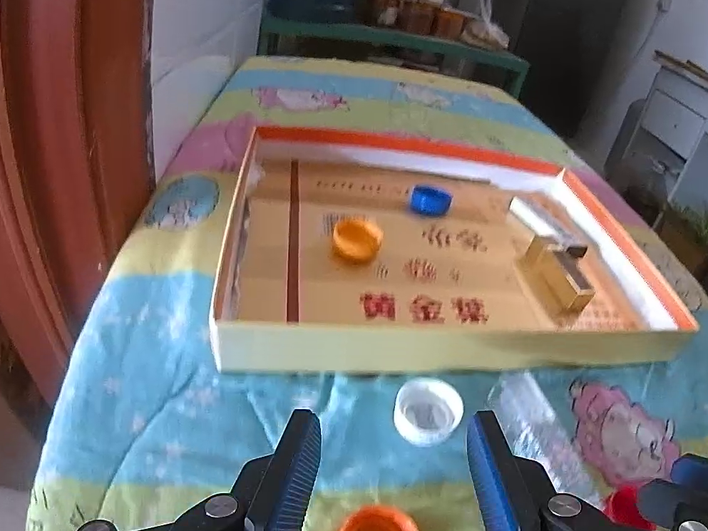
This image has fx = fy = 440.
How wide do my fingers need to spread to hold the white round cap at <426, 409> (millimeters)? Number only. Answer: 32
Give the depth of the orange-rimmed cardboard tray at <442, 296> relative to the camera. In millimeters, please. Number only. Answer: 263
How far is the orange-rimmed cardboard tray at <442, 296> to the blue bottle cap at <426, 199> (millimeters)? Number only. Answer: 89
